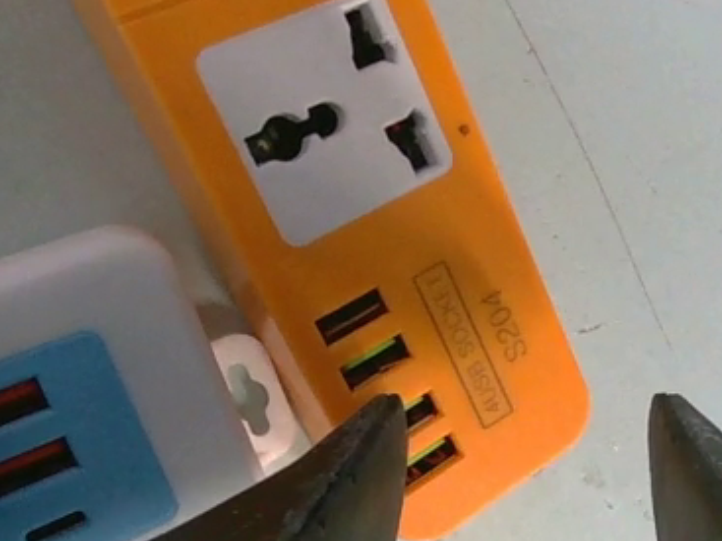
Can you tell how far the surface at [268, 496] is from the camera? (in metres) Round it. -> About 0.10 metres
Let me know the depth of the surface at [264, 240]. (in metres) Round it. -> About 0.15 metres
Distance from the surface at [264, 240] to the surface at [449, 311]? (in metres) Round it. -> About 0.04 metres
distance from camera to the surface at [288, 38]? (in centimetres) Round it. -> About 14 centimetres
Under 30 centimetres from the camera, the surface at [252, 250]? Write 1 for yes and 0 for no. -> 1
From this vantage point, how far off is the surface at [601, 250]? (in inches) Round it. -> About 8 inches
